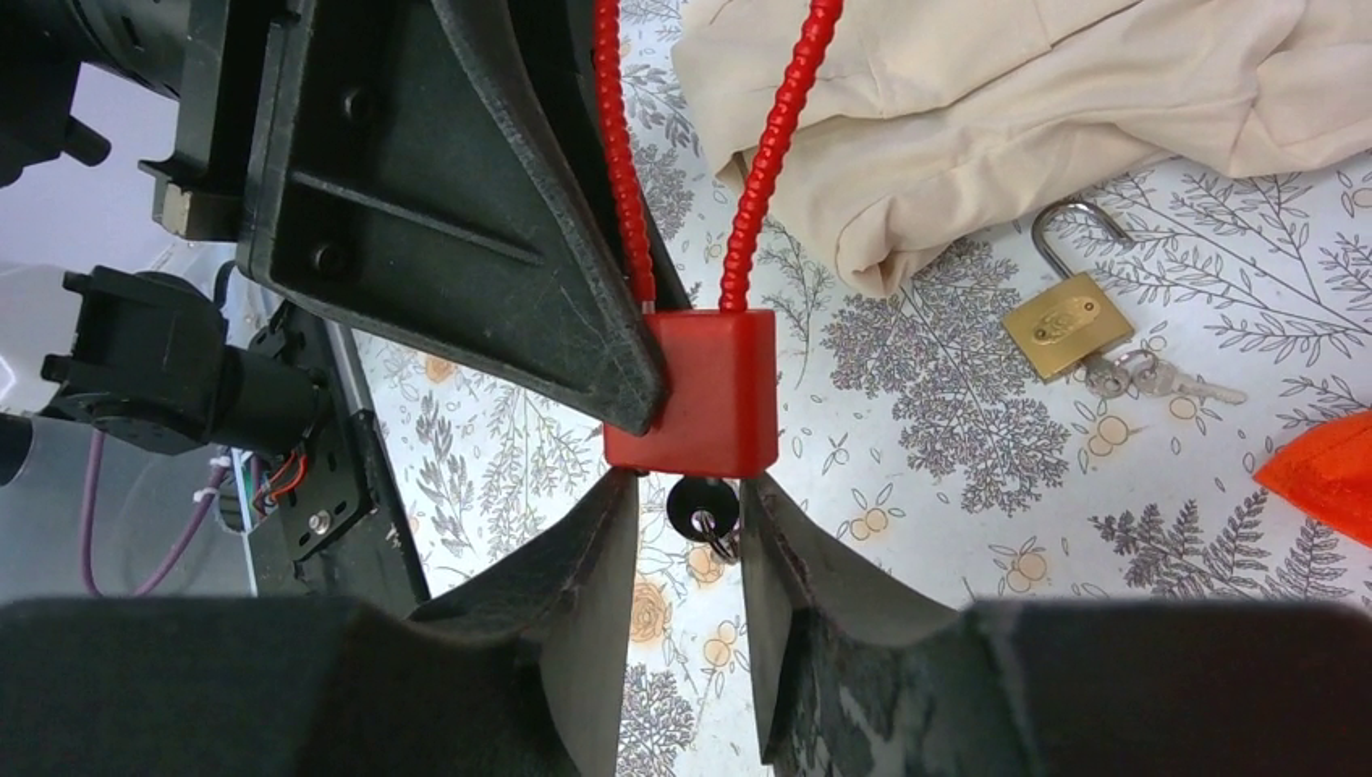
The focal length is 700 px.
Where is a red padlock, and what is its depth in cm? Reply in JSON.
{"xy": [712, 436], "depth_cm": 12.9}
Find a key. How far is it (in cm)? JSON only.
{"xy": [1159, 379], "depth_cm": 25.9}
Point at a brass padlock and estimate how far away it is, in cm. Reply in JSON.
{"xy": [1070, 324], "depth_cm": 26.9}
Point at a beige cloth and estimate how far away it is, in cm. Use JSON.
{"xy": [992, 101], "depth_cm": 27.5}
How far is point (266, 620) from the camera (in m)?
0.034
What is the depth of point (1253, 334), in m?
0.251
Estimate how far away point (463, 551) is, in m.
0.390
